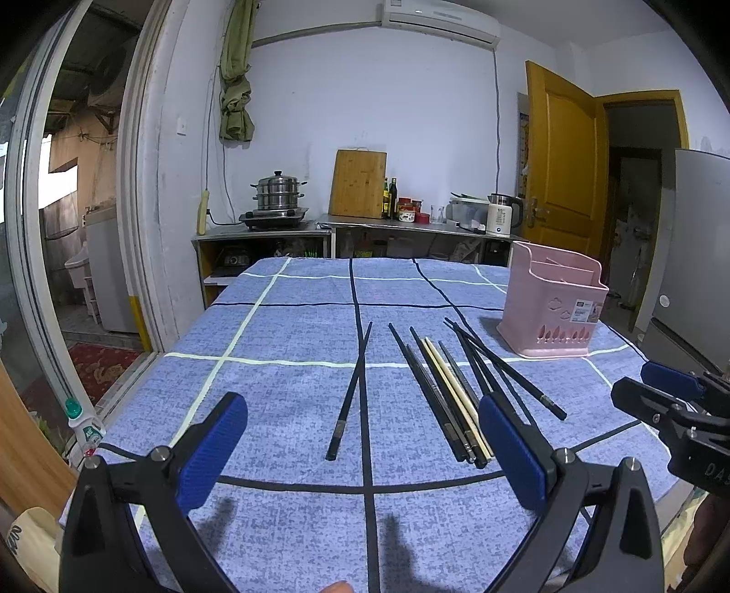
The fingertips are ninety-four millimetres off the table.
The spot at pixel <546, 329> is forty millimetres above the table.
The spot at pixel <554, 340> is twenty-two millimetres above the table.
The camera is one hundred eighty-one millimetres above the table.
